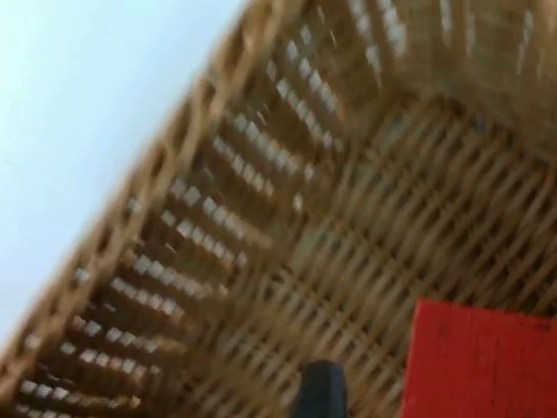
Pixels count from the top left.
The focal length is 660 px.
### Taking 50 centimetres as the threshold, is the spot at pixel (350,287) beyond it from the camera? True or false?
false

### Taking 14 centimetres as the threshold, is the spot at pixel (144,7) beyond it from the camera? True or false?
true

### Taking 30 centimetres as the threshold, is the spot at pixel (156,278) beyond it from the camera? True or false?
false

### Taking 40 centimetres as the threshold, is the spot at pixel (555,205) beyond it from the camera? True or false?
false

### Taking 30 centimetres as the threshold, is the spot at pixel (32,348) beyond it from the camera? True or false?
false

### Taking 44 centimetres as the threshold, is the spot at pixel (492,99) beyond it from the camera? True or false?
false

